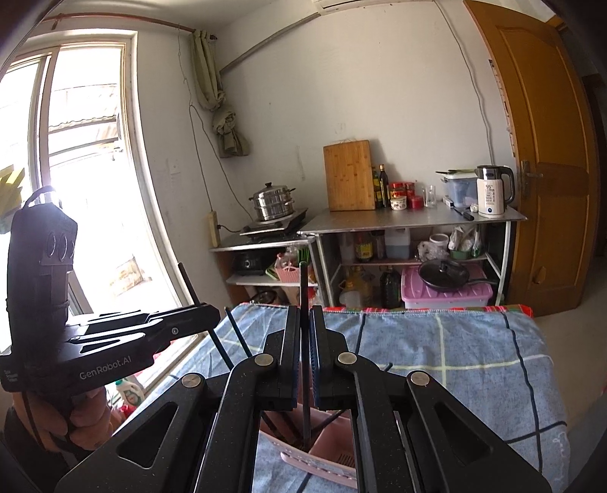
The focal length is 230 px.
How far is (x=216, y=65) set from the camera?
4.376 ft

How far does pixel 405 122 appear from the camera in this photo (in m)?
1.155

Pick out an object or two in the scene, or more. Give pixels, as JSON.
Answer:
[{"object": "window", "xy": [76, 171]}, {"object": "pink basket", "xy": [322, 455]}]

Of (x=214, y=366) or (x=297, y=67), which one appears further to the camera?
(x=297, y=67)

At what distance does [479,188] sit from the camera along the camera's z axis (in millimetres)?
828

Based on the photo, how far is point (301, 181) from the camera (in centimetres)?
157.6

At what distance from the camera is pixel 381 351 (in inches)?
15.51

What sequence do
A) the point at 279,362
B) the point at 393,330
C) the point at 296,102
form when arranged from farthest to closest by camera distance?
the point at 296,102 > the point at 393,330 > the point at 279,362

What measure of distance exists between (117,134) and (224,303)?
2.278 metres

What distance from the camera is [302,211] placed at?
4.766 ft

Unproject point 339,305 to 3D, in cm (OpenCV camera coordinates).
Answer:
(23.9, 32.1, 144.0)

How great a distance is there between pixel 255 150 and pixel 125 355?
5.726 ft

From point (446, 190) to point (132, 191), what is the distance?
1.926m

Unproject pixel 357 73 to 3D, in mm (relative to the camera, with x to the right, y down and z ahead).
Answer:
(353, -1156, 1123)

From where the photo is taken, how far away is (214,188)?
1.482 m

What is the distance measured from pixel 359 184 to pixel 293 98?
2.484ft

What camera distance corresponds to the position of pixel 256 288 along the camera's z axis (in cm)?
168.8

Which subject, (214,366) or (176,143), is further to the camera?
(176,143)
